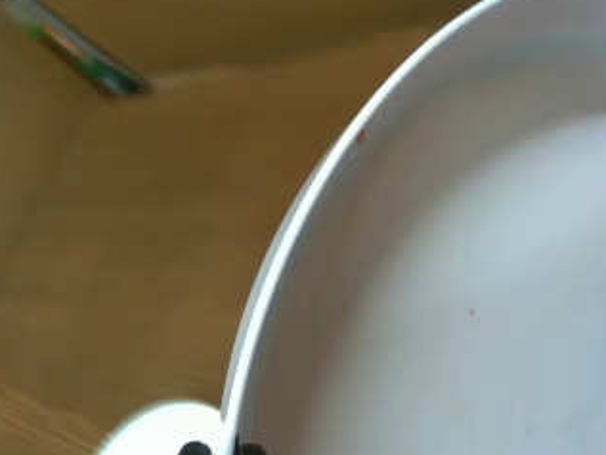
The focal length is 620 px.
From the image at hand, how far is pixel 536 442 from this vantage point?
0.504 ft

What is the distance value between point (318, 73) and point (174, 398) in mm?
309

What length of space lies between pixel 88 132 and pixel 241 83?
26.8 cm

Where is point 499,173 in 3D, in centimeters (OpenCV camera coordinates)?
(4.5, -1.2, 15.1)

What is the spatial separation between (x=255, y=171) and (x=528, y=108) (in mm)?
412

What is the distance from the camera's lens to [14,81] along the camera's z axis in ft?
2.467

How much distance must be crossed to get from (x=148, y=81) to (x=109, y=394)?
436mm

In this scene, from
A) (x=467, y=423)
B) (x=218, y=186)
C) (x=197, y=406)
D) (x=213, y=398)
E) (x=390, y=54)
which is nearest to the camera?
(x=467, y=423)

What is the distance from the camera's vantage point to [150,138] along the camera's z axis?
0.686 metres

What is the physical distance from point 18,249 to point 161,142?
0.812ft

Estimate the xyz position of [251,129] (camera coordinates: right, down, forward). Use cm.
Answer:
(-5.0, -9.2, 58.5)

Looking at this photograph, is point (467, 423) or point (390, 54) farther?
point (390, 54)

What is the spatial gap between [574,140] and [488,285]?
0.044 m

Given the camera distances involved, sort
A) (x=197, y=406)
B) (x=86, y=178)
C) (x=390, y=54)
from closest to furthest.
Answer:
1. (x=197, y=406)
2. (x=390, y=54)
3. (x=86, y=178)

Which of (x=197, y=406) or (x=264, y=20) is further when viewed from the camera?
(x=264, y=20)

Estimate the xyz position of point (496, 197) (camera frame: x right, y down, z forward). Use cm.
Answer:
(4.4, -0.7, 15.0)

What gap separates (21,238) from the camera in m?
0.752

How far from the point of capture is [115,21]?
688mm

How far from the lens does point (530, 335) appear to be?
0.154 m

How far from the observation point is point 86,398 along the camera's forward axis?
523mm

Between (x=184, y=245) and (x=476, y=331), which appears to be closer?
(x=476, y=331)

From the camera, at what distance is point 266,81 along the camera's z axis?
60.8 centimetres

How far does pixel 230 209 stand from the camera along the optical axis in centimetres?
54.5
